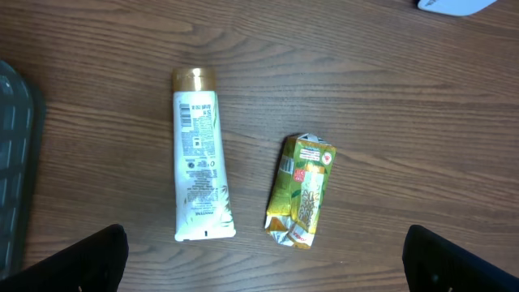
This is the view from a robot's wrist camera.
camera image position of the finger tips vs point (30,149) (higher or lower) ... lower
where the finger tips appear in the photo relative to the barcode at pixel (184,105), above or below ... below
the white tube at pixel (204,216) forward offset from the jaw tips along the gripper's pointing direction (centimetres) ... 18.3
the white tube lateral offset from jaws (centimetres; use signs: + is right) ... -6.8
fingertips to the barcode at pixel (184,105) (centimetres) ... 22.6
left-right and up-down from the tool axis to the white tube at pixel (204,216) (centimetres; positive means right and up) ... [-6.8, -14.7]
